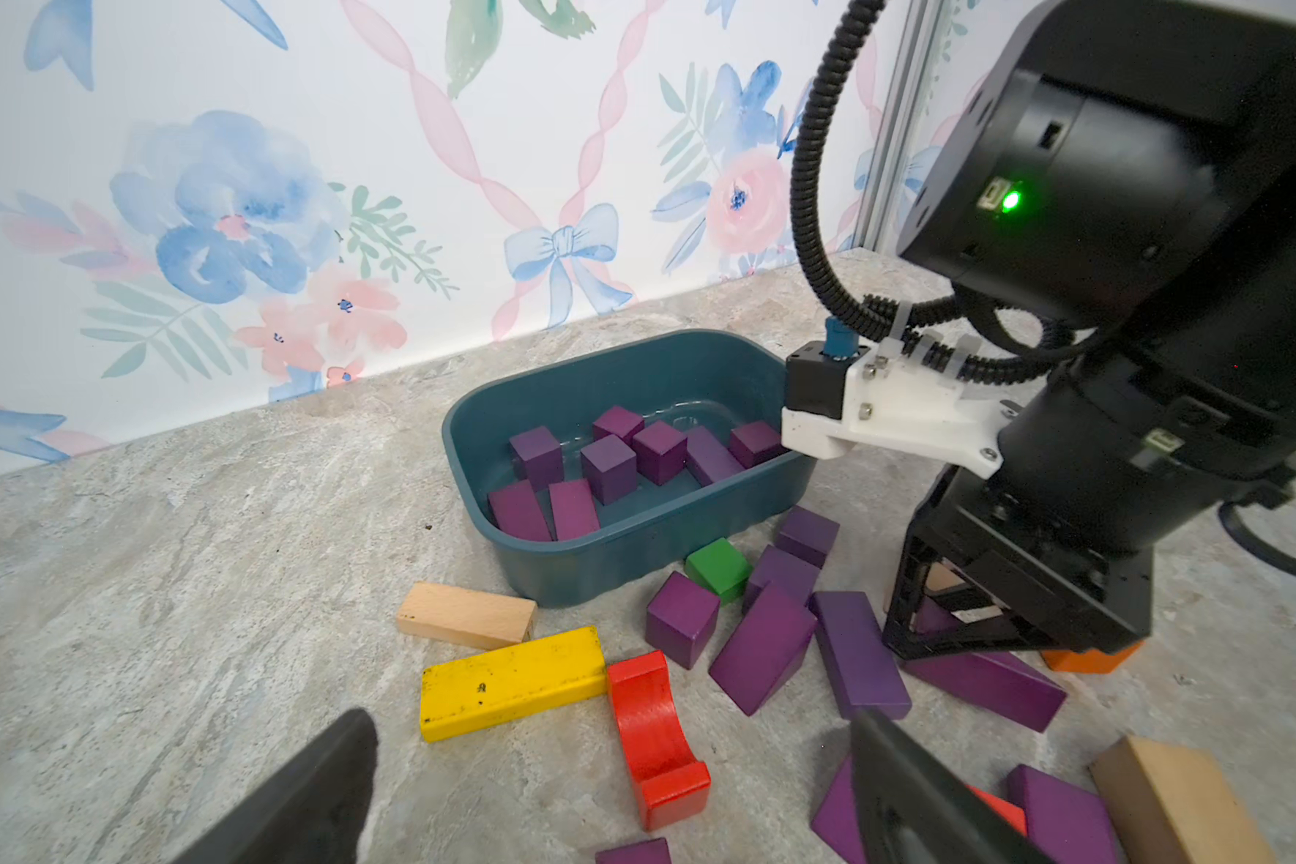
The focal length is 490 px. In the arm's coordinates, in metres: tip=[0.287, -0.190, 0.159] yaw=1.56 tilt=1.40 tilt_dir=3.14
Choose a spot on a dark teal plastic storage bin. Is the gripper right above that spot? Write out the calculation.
Dark teal plastic storage bin: pixel (607, 562)
Spot straight below the gripper: below the picture
Offset right in the picture ≈ -0.008 m
Offset up in the picture ≈ 0.130 m
Picture right, in the arm's axes = (cos(yaw), sin(yaw)) = (cos(1.56), sin(1.56)) = (0.011, 1.000)
Picture up, in the arm's axes = (-sin(yaw), cos(yaw)) = (-1.000, 0.011)
Move = offset right · picture right + offset up · picture up = -0.008 · (0.011, 1.000) + 0.130 · (-1.000, 0.011) = (-0.130, -0.007) m
New position = tip + move = (0.287, -0.190) + (-0.130, -0.007) = (0.157, -0.197) m
Length of the move = √((-0.130)² + (-0.007)²) = 0.130 m
Lined up (within 0.02 m)? 0.130 ≥ 0.02, so no
